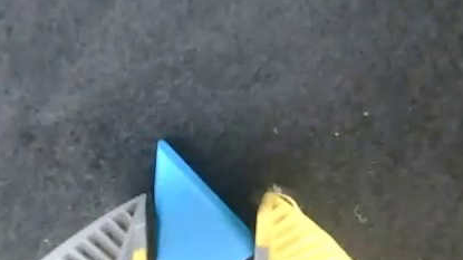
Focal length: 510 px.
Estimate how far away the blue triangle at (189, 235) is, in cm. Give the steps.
Physical size ≈ 2.1 cm
Opposite edges: (155, 233), (252, 239)
Size in the image = √((252 − 155)² + (239 − 233)²) = 97 px
Distance from the camera = focal length × physical size ÷ size in the image = 510 × 2.1 ÷ 97 = 11.0 cm
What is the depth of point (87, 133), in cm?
10.8
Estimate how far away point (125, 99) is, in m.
0.106
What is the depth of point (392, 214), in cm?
12.1
